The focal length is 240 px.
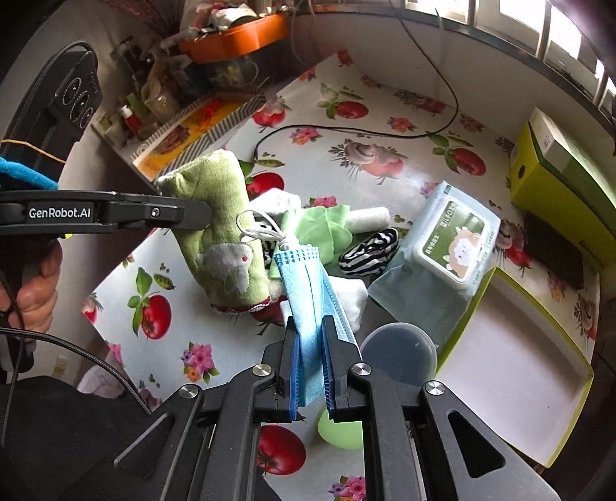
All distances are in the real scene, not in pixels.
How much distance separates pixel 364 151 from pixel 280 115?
189 millimetres

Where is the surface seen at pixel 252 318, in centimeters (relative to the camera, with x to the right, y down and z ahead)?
(-6.5, 6.7, 27.1)

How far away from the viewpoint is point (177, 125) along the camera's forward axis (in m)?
0.516

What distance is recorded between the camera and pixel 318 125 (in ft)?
1.291

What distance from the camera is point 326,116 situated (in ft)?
1.315

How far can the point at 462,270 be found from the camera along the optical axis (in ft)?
0.604

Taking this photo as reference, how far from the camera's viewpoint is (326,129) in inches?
15.14

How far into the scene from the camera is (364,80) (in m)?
0.426

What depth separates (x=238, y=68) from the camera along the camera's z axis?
43.0 centimetres

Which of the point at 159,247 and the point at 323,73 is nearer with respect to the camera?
the point at 159,247

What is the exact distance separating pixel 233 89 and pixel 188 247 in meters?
0.585

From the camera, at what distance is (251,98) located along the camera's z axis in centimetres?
43.6

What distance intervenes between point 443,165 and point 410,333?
29.1 centimetres

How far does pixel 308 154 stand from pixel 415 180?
0.575 feet

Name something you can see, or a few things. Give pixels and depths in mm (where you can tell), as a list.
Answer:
- folded blue face mask (308, 292): 111 mm
- yellow-green tray (512, 370)
- grey round lid (400, 352): 177 mm
- pale blue wet-wipe pack (442, 250): 195 mm
- light green cloth (321, 227): 237 mm

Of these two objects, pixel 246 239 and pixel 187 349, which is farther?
pixel 187 349

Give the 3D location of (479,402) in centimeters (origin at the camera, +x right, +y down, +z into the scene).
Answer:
(19.4, 15.9, 17.9)

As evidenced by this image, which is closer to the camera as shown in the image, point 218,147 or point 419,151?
point 419,151
